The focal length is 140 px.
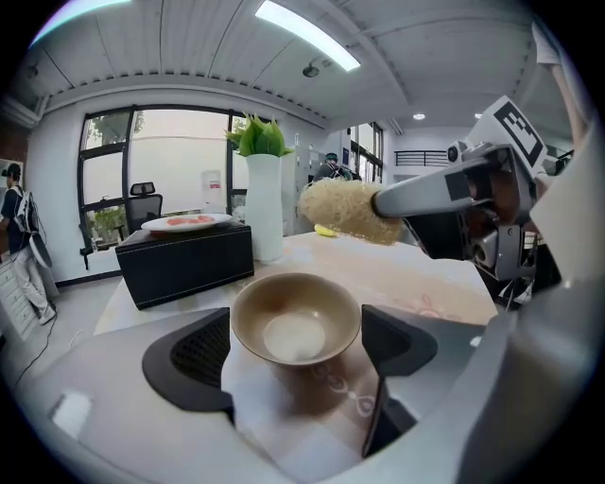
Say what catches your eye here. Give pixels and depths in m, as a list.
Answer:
- scrubber (339, 210): 0.113 m
- tan bowl (295, 318): 0.160 m

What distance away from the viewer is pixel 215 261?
0.202m

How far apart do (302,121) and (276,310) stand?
3.654 metres

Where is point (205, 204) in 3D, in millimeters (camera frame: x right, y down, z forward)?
(-1307, -488, 1760)

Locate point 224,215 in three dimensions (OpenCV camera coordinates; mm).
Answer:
(-147, -48, 261)

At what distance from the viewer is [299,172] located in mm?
2346

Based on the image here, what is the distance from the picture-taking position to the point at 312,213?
125 mm

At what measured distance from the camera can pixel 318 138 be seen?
9.771 ft

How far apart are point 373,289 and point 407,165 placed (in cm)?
786.2

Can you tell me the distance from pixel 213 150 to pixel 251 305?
9.411 feet

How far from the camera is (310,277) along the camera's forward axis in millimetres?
171

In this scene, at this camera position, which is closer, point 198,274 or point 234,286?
point 198,274

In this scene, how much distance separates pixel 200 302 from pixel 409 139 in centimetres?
838.2

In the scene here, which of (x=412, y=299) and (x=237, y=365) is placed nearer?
(x=237, y=365)

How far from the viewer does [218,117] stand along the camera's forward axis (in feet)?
6.150

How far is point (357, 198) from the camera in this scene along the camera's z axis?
11.1cm

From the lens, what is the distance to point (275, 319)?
15.6 cm

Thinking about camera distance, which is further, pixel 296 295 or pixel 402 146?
pixel 402 146
